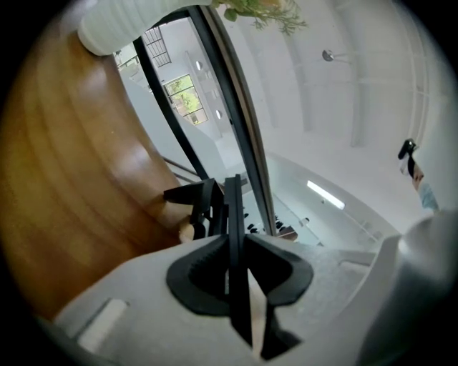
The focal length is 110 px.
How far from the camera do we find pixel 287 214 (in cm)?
375.6

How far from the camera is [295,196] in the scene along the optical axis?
3.843 meters

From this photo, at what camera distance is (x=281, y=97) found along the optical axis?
312.1cm

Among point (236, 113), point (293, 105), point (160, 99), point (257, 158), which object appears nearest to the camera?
point (160, 99)

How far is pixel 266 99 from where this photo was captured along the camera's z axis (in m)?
3.707

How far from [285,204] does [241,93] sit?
14.459 ft

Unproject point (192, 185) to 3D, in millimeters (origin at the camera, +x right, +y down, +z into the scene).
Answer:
(-68, 5, 176)

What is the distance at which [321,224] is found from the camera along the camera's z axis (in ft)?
9.658

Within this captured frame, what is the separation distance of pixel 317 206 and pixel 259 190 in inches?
157.26

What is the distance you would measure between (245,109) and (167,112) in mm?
251

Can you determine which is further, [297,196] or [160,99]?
[297,196]

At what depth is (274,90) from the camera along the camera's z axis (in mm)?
3133

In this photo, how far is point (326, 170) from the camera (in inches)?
68.10

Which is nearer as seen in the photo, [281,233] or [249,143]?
[249,143]

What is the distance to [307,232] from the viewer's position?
311.8cm

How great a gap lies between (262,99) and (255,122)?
497.7cm

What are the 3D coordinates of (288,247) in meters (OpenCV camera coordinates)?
(0.039, 0.046, 0.064)
